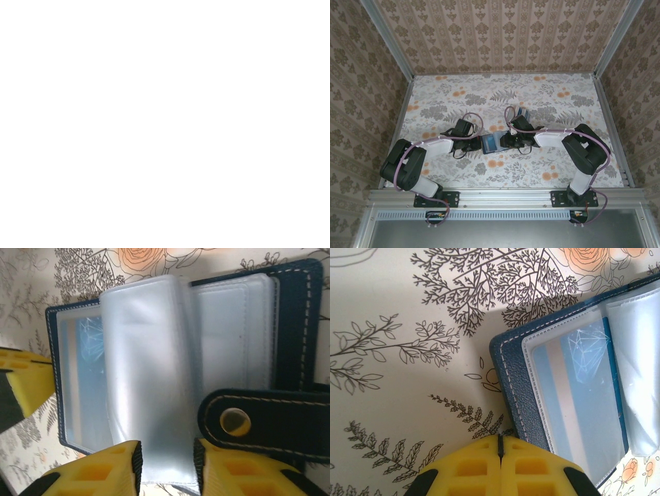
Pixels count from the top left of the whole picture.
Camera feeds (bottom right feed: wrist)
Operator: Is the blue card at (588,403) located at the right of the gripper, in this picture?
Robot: yes
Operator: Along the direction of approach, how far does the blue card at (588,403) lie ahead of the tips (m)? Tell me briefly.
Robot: The gripper's remaining advance to be level with the blue card at (588,403) is 0.016 meters.
